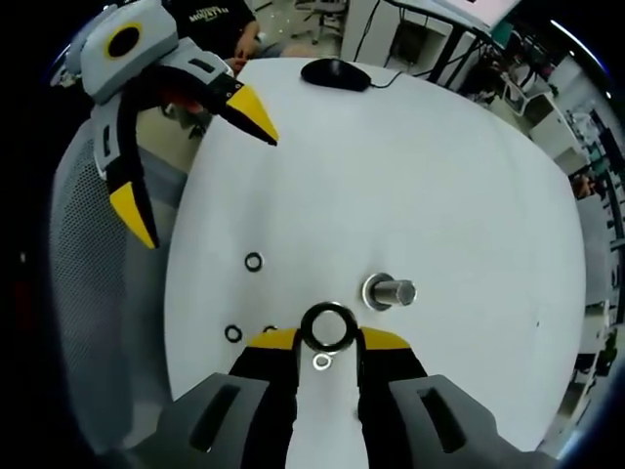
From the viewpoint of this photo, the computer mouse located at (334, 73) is 24.4 cm away.
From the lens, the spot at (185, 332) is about 17.3 cm away.
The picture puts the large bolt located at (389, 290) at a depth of 14.6 cm.
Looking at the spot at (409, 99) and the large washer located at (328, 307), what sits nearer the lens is the large washer located at (328, 307).
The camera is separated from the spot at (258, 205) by 20.9 cm.
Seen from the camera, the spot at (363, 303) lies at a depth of 19.3 cm.
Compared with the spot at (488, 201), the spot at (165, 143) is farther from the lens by 63.0 cm.
